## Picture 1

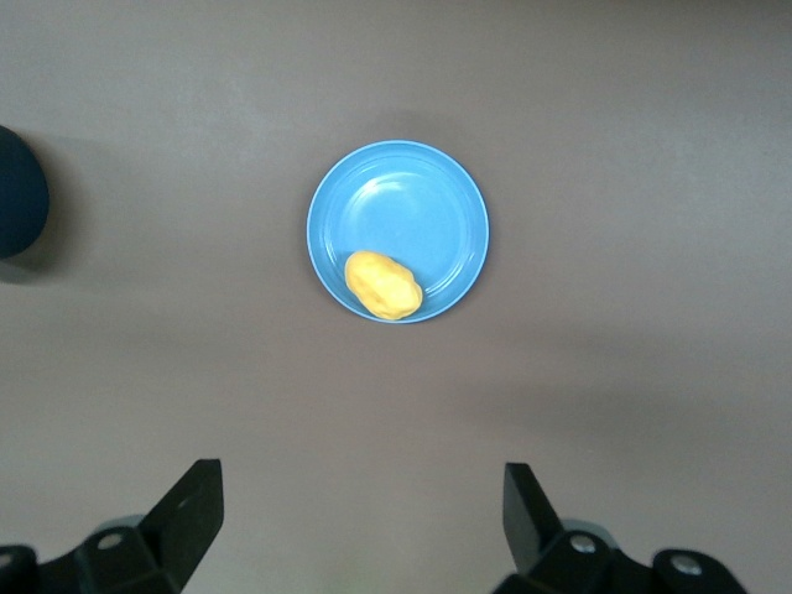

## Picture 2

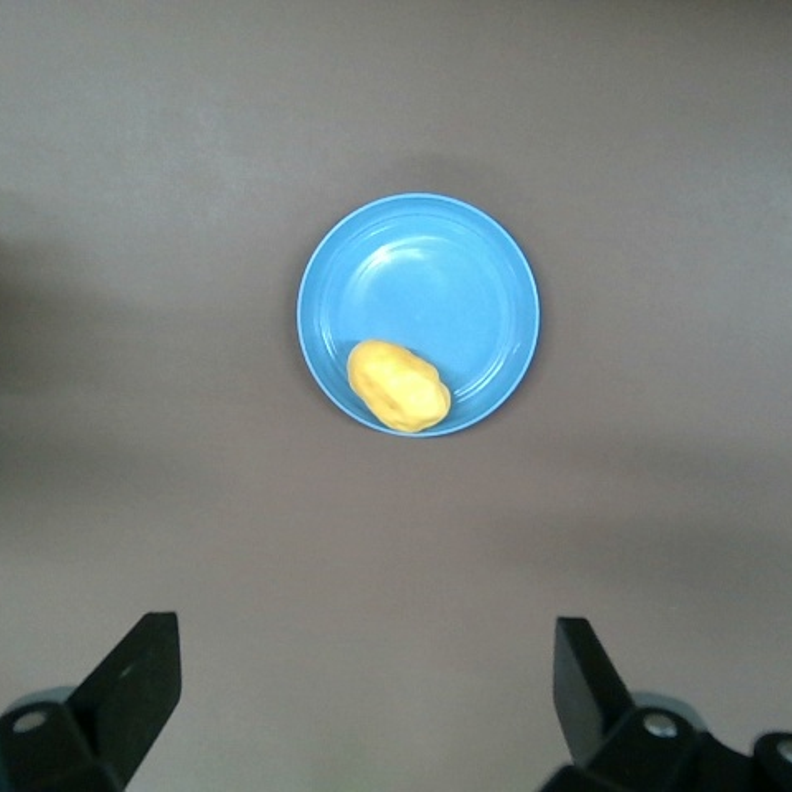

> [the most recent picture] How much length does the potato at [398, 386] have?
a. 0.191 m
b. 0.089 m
b
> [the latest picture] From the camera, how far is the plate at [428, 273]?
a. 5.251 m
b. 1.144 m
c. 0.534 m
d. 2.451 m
c
